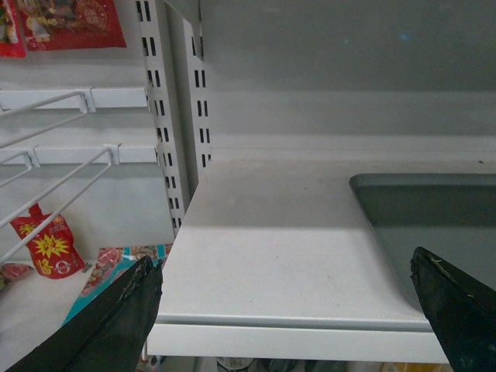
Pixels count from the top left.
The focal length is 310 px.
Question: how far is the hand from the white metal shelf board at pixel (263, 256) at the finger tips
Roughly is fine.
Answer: 10 inches

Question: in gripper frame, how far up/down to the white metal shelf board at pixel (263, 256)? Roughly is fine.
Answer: down by 7 inches

